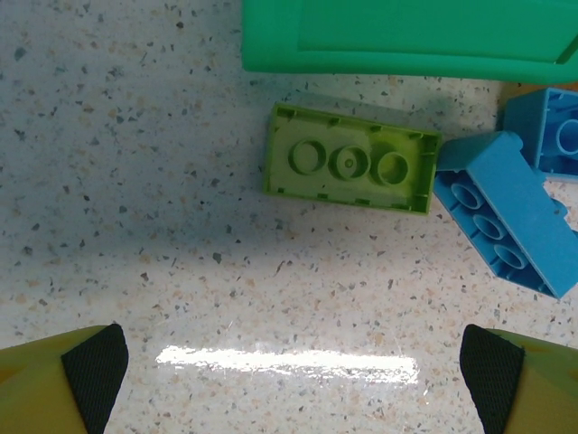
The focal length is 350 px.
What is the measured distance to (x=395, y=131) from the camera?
13.1cm

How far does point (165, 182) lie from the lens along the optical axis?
0.130 metres

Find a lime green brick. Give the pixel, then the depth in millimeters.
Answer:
(350, 158), 131 millimeters

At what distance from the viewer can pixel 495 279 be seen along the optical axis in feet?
0.517

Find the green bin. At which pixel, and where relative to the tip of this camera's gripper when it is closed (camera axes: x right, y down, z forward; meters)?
[406, 36], offset (0.033, -0.087, 0.009)

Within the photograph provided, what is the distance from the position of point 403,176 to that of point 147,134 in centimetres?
9.6

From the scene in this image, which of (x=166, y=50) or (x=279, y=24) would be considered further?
(x=166, y=50)

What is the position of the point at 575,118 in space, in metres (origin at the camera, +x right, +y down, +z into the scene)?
(0.111, -0.038, 0.134)

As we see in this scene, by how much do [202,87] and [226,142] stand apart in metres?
0.022

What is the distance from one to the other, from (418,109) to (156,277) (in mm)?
123

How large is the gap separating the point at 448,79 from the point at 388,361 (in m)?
0.122

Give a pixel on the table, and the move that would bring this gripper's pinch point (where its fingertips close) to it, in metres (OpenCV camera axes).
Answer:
(135, 181), offset (-0.057, -0.047, 0.035)

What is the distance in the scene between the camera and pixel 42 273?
0.126 m

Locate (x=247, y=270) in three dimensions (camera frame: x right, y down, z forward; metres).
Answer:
(-0.016, 0.021, 0.139)

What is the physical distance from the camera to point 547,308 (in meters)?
0.164

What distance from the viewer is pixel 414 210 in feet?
0.453

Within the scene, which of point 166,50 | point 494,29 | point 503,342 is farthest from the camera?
point 166,50

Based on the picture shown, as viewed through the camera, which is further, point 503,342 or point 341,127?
point 341,127

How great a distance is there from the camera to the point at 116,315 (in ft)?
0.433

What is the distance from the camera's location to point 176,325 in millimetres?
136
